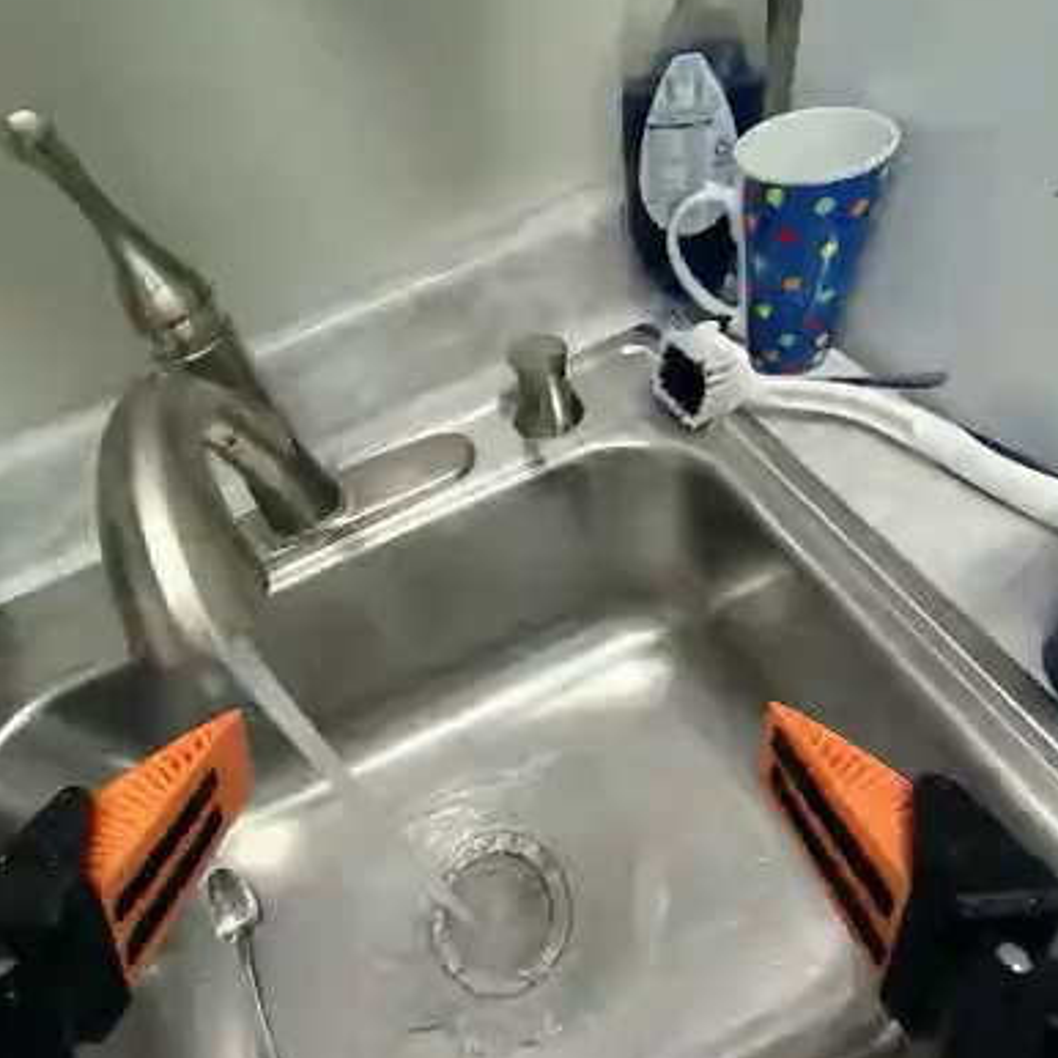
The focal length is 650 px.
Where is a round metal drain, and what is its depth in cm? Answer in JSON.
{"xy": [502, 916], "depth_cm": 50.7}
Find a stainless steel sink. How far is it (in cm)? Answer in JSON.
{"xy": [722, 714], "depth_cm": 53.7}
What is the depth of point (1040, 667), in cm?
32.6
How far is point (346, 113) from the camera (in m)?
0.405
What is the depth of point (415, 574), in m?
0.492
